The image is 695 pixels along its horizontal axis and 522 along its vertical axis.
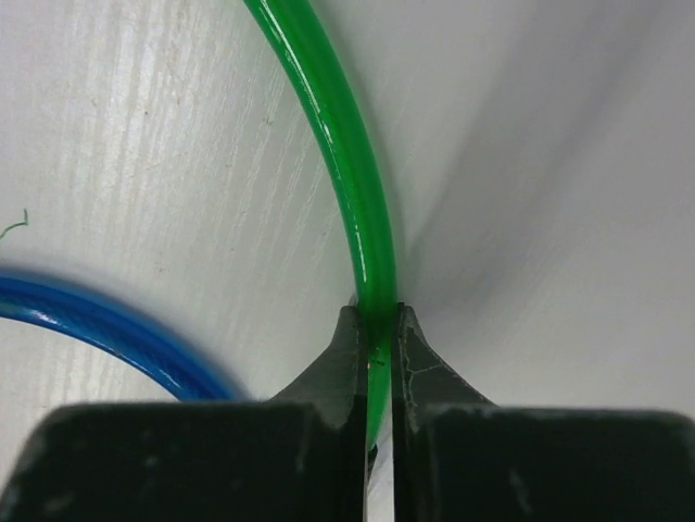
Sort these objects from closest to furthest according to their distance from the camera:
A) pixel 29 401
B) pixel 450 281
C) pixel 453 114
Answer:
pixel 453 114 < pixel 450 281 < pixel 29 401

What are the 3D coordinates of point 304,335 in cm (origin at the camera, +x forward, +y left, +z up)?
(16.2, 1.4, -2.5)

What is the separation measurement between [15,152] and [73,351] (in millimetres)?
69

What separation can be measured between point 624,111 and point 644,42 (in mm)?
17

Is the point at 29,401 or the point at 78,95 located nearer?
the point at 78,95

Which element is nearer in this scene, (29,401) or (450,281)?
(450,281)

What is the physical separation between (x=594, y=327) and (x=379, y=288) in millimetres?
80

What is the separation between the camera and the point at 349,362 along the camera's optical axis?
0.318 ft

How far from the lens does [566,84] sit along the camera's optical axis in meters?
0.120

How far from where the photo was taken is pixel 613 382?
166 millimetres

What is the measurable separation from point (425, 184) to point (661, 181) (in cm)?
7.0

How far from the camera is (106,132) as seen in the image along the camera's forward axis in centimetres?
13.3

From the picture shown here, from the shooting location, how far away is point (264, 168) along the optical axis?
0.444 ft

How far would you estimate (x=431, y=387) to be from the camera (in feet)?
0.270

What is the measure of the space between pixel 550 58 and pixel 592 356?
0.104 meters

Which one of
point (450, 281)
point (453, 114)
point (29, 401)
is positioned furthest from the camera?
point (29, 401)

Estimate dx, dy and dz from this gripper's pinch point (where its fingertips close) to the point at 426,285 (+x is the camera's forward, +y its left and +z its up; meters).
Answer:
(0.002, -0.014, 0.009)

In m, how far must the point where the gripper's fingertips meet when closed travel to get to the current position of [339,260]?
0.022

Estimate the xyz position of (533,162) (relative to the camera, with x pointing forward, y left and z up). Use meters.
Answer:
(0.130, -0.054, 0.028)

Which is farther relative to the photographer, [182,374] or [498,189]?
[182,374]

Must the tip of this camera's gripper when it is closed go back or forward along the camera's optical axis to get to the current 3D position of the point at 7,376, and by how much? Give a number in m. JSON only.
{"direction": "forward", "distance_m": 0.026}

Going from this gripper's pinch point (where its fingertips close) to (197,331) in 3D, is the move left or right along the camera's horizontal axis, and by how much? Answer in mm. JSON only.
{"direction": "left", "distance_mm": 62}

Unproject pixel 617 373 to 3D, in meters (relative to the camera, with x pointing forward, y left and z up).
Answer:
(0.164, -0.100, -0.042)

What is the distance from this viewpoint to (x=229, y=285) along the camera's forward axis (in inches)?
6.05

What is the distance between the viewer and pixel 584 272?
14.6 cm

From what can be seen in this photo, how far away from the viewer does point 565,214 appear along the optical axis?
0.450 ft

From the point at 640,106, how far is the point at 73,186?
6.33 inches
